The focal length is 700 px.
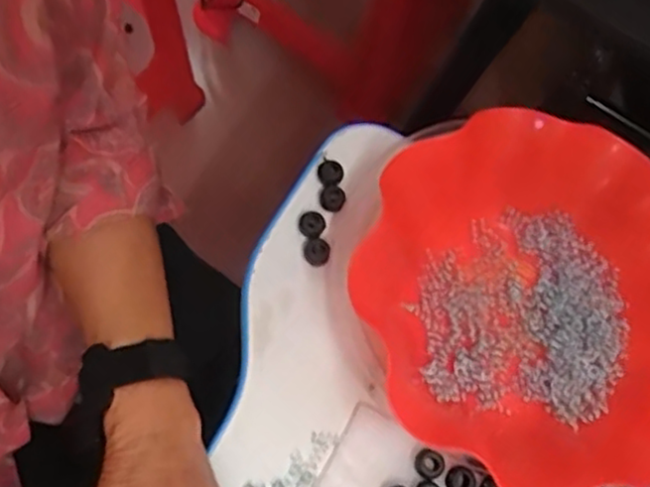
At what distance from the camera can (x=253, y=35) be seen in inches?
49.07

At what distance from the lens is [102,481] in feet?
1.18

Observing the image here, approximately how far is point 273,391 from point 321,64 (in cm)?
90.8

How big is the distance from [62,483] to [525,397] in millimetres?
358

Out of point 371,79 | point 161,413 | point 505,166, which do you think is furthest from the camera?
point 371,79

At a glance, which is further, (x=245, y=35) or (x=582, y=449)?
(x=245, y=35)

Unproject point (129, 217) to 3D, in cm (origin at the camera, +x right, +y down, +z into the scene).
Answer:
(-11.4, -1.5, 40.7)

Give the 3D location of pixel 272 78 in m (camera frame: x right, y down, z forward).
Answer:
(-0.096, -0.300, 1.268)

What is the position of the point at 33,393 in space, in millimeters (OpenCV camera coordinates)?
(-206, 106, 489)

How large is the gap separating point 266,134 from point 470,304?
2.926 ft

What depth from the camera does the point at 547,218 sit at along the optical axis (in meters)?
0.48

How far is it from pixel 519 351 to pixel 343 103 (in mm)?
866

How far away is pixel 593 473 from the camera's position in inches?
15.09

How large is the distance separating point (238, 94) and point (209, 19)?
5.57 inches

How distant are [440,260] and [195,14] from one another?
947 mm

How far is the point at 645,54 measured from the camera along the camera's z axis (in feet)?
1.66

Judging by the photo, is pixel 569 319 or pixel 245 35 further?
pixel 245 35

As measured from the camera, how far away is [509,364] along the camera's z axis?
452 millimetres

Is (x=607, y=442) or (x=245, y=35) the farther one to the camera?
(x=245, y=35)

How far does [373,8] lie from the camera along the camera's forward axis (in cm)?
122.2

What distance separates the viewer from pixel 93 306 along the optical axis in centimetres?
39.2

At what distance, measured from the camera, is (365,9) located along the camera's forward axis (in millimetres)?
1227

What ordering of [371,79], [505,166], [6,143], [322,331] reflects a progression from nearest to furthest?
[6,143] < [322,331] < [505,166] < [371,79]
